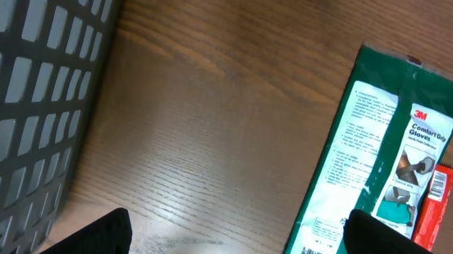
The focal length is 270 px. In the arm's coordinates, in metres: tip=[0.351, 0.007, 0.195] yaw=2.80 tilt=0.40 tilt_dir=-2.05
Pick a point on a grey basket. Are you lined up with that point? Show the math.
Grey basket: pixel (43, 22)
Spot straight below the gripper: (223, 147)
Offset right in the picture ~ -0.107 m
Offset up in the picture ~ 0.090 m
Picture right, in the arm's axes = (cos(yaw), sin(yaw)) = (cos(2.80), sin(2.80)) = (-0.942, 0.335)
Picture up, in the arm's axes = (-sin(yaw), cos(yaw)) = (-0.335, -0.942)
Move = offset right * picture right + offset up * picture up = -0.107 * (-0.942, 0.335) + 0.090 * (-0.335, -0.942) = (0.071, -0.121) m
New position = tip + move = (0.351, 0.007) + (0.071, -0.121) = (0.422, -0.114) m
Distance to move = sqrt(0.071**2 + (-0.121)**2) = 0.140 m
Lined up (within 0.02 m)? 0.140 >= 0.02, so no
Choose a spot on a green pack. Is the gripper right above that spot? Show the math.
Green pack: pixel (402, 104)
Spot straight below the gripper: (223, 147)
Offset right in the picture ~ 0.196 m
Offset up in the picture ~ 0.052 m
Picture right, in the arm's axes = (cos(yaw), sin(yaw)) = (cos(2.80), sin(2.80)) = (-0.942, 0.335)
Picture up, in the arm's axes = (-sin(yaw), cos(yaw)) = (-0.335, -0.942)
Move = offset right * picture right + offset up * picture up = 0.196 * (-0.942, 0.335) + 0.052 * (-0.335, -0.942) = (-0.202, 0.017) m
New position = tip + move = (0.351, 0.007) + (-0.202, 0.017) = (0.149, 0.024) m
Distance to move = sqrt((-0.202)**2 + 0.017**2) = 0.203 m
Lined up (within 0.02 m)? 0.203 >= 0.02, so no
